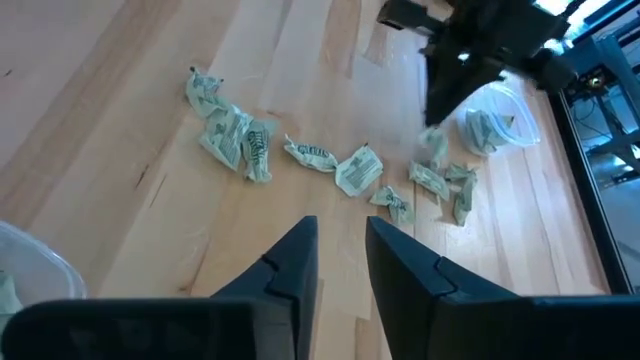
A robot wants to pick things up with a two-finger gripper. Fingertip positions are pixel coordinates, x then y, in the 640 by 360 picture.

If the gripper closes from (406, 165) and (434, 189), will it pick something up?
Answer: No

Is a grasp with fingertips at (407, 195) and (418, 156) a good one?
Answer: Yes

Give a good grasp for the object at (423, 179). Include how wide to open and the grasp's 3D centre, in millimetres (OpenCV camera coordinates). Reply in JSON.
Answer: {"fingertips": [[420, 151], [421, 204]], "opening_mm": 66, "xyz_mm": [107, -1, 340]}

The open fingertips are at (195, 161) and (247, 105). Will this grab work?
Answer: Yes

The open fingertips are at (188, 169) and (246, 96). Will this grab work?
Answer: Yes

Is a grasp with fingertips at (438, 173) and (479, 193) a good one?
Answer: Yes

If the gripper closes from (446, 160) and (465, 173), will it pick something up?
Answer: No

